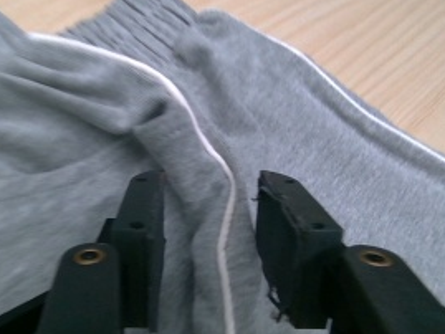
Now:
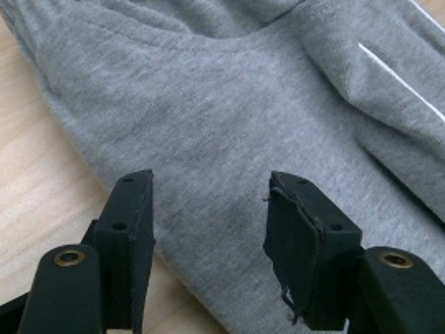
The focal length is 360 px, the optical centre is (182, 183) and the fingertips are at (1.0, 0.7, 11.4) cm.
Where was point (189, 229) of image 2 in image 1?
out of view
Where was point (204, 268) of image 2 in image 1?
out of view
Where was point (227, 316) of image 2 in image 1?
out of view
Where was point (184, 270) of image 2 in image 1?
out of view
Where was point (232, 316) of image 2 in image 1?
out of view
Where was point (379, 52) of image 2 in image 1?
[278, 125]
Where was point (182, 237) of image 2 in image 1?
out of view
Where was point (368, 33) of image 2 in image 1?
[266, 105]
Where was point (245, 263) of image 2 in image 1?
out of view
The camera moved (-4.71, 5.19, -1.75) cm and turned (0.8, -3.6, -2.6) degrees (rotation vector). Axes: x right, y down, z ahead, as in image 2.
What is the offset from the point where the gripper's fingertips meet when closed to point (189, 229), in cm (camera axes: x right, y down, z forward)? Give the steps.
In image 1: out of view, so can't triangulate
Estimated depth ≈ 11.7 cm
Right of the camera = (x - centre x) * depth / focal length = (189 - 182) * 11.7 / 360 = 0.2 cm
Down from the camera = (y - centre y) * depth / focal length = (229 - 183) * 11.7 / 360 = 1.5 cm
Offset = (right, down, depth) - fingertips = (0.2, 1.5, 11.7) - (1.0, 0.7, 11.4) = (-0.8, 0.8, 0.3) cm
If I closed now, would that point be between the fingertips? yes
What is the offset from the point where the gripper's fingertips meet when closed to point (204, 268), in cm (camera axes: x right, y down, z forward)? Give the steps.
In image 1: out of view, so can't triangulate
Estimated depth ≈ 11.2 cm
Right of the camera = (x - centre x) * depth / focal length = (204 - 182) * 11.2 / 360 = 0.7 cm
Down from the camera = (y - centre y) * depth / focal length = (268 - 183) * 11.2 / 360 = 2.6 cm
Offset = (right, down, depth) - fingertips = (0.7, 2.6, 11.2) - (1.0, 0.7, 11.4) = (-0.3, 1.9, -0.2) cm
If I closed now, would that point be between the fingertips? maybe
